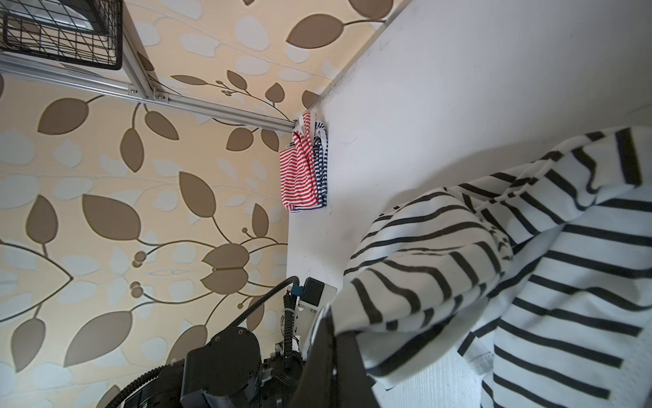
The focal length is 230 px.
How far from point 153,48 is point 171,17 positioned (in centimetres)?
13.0

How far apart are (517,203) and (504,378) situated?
124mm

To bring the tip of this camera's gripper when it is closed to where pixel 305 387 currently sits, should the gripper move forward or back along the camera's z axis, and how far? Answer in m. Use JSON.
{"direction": "back", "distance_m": 0.035}

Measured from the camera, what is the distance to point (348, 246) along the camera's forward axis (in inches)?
16.40

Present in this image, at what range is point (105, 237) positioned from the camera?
24.23 inches

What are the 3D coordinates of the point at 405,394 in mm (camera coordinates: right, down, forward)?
(88, 226, 281)

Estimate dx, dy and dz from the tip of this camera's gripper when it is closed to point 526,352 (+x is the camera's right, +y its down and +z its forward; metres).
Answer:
(0.139, 0.053, 0.068)

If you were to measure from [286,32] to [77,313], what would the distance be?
2.684 ft

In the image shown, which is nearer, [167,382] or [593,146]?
[593,146]

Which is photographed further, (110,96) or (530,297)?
(110,96)

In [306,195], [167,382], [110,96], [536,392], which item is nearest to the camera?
[536,392]

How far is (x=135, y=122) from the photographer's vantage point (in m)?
0.66

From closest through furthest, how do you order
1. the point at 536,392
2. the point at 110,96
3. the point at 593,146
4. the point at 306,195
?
the point at 593,146 → the point at 536,392 → the point at 306,195 → the point at 110,96

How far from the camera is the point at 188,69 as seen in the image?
55.2cm

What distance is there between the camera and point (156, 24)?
423mm

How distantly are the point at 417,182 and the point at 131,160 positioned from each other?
2.549ft

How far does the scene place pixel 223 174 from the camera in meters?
0.76

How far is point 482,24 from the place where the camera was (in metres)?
0.22

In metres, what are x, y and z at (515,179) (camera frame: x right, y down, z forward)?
(0.142, -0.014, 0.177)

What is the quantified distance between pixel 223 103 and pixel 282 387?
0.73 metres

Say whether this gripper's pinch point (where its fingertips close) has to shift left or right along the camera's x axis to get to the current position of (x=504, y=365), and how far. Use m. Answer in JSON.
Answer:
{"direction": "right", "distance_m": 0.130}

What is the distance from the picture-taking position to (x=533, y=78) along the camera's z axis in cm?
18.4

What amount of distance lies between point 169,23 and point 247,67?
0.495ft

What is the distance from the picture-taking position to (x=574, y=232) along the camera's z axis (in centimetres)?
15.4

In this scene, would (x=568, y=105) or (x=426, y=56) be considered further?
(x=426, y=56)

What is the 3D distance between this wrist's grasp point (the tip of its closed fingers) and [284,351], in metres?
0.24

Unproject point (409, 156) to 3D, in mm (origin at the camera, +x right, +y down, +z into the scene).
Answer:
(100, -52, 299)
